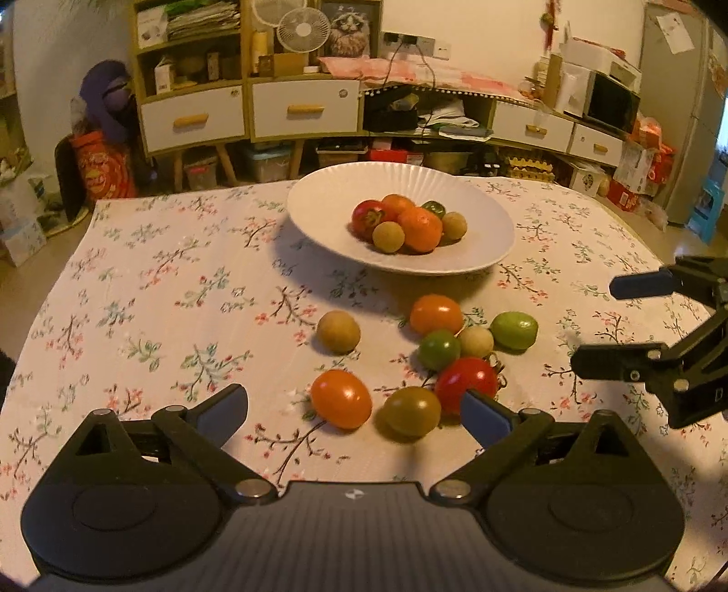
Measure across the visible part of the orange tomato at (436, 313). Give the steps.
Physical span: about 3.6 cm
Edges: (410, 315), (462, 313)
Span in pixels = sqrt((462 - 410)^2 + (315 - 313)^2) = 52 px
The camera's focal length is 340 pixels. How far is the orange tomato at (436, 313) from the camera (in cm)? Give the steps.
Distance = focal length * physical span / span in pixels = 340 * 3.6 / 52 = 23.5 cm
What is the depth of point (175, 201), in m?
0.37
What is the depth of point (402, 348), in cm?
23.1
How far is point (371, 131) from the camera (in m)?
1.10
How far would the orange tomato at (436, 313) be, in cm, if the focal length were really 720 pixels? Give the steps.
Distance = focal length * physical span / span in pixels = 720 * 3.6 / 52 = 49.8 cm
